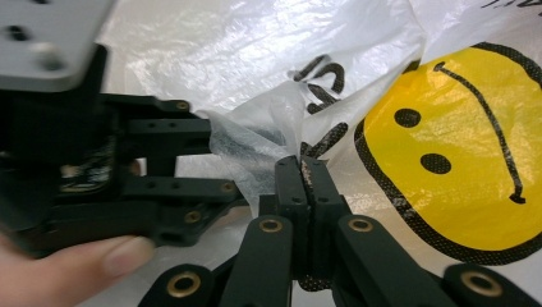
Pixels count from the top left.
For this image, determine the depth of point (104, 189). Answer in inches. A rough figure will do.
3 in
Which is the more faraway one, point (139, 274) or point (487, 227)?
point (139, 274)
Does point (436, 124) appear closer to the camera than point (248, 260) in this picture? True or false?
false
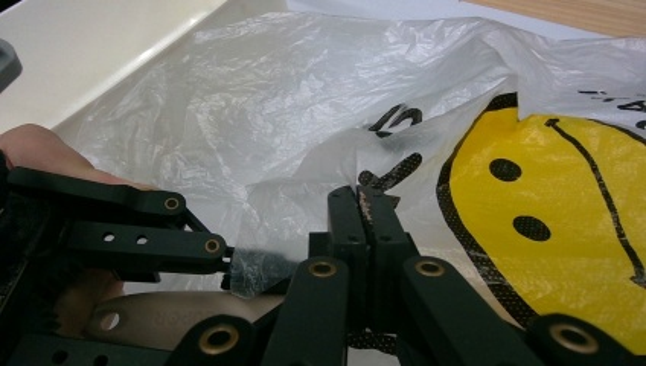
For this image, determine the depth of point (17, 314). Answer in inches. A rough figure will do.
4 in
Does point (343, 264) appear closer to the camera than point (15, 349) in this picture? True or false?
true
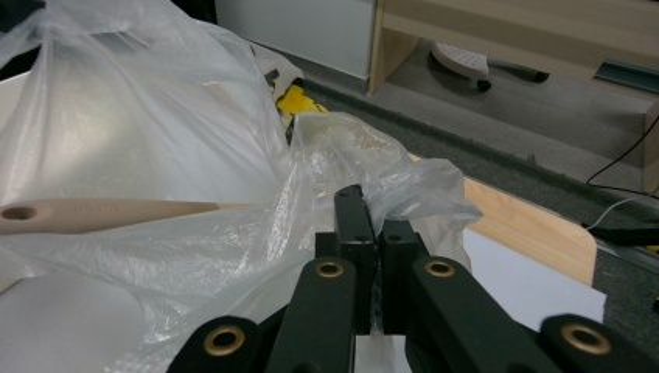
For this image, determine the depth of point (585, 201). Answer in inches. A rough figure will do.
47 in
